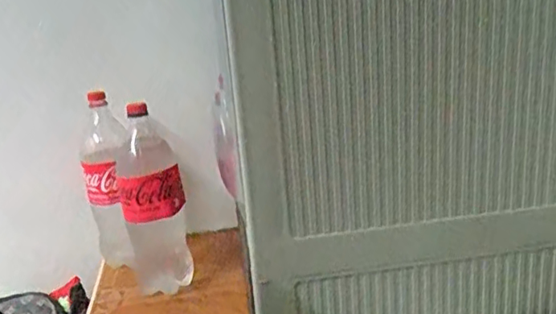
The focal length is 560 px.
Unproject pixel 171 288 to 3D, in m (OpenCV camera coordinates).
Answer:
(-0.171, 0.211, 0.900)

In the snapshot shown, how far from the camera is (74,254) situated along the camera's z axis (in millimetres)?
1012

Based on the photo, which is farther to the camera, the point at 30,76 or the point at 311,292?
the point at 30,76

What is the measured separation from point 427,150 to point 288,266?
14.0 cm

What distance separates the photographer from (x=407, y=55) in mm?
389

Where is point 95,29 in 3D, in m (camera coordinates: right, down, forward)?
(-0.311, -0.216, 0.953)

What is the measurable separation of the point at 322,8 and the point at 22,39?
0.819 m

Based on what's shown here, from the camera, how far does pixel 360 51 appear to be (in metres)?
0.397

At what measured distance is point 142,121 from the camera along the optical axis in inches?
33.17

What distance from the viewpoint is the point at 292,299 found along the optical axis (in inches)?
17.43

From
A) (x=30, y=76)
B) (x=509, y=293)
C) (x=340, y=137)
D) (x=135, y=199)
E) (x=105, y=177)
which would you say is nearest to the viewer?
(x=340, y=137)

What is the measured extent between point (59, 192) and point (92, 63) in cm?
24.4

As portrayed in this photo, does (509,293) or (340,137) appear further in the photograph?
(509,293)

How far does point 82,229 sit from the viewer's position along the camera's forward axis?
39.55 inches

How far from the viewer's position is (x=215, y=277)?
3.027ft

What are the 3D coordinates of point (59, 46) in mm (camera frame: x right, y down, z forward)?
(-388, -196, 993)

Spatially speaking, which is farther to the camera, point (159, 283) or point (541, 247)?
point (159, 283)

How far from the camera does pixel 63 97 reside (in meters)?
0.997

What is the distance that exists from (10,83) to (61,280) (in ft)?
1.231

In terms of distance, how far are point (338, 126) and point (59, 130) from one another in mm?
736

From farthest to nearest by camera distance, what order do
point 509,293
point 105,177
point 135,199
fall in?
point 105,177 → point 135,199 → point 509,293

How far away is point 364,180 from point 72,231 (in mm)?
737

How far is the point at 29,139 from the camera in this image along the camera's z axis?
1.033 metres
